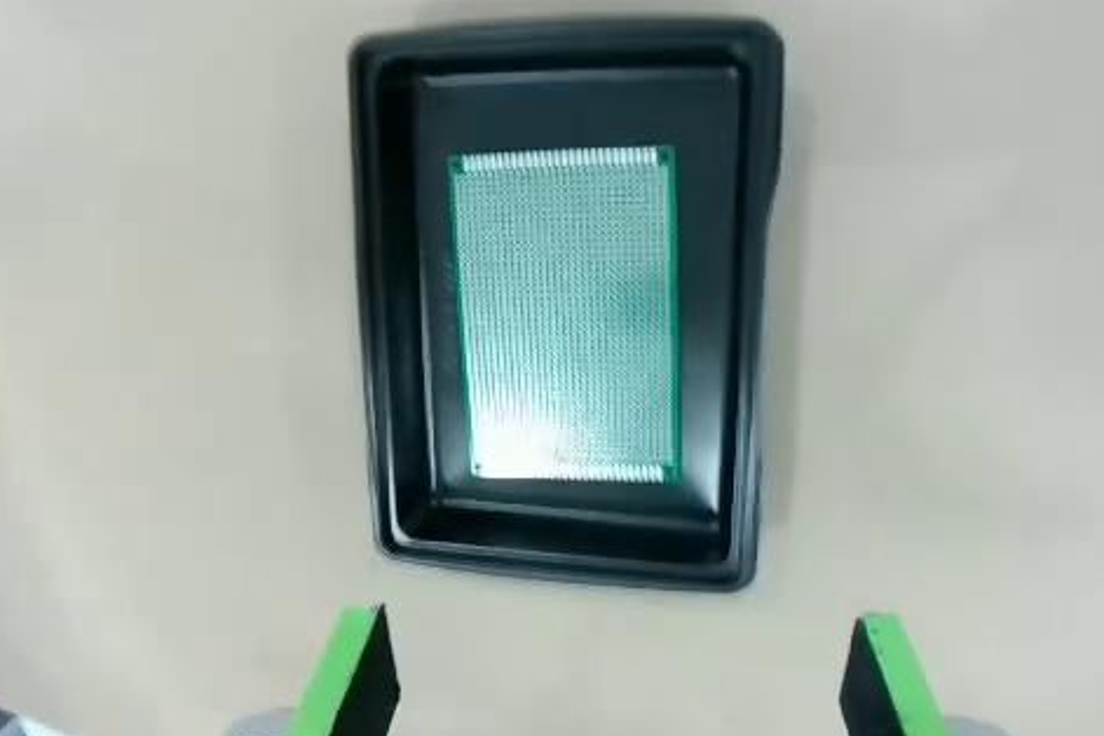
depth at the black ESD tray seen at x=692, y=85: 26.3 cm.
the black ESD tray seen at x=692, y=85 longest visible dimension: 18.8 cm.
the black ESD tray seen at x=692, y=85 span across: 13.3 cm.
